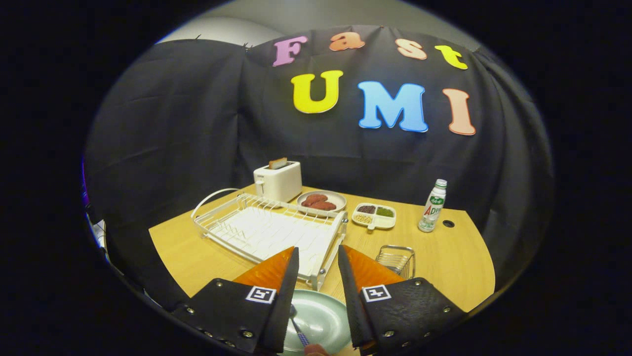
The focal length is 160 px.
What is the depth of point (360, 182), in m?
0.844
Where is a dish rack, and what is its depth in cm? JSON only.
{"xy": [257, 225], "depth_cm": 47.2}
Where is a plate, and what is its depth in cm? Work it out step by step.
Position in the image: (336, 199)
Opposite edges: (296, 199), (346, 202)
Size in the image = √((346 - 296)² + (202 - 199)²) = 50 px
Real size ≈ 21.0 cm
Depth = focal length · real size / size in the image = 160 · 21.0 / 50 = 67.2 cm
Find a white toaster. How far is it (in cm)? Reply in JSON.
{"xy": [277, 182], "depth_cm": 59.0}
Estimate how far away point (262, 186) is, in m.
0.577
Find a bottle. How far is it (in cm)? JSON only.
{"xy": [433, 206], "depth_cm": 41.3}
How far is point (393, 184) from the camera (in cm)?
78.3
